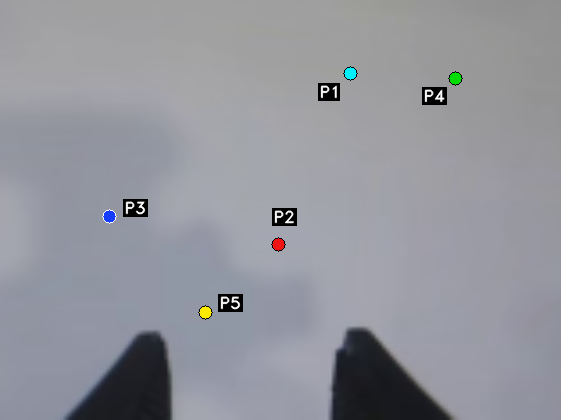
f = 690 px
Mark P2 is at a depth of 33 cm.
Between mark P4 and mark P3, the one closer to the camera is mark P3.
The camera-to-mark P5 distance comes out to 32 cm.
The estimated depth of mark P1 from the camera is 37 cm.
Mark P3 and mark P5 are 6 cm apart.
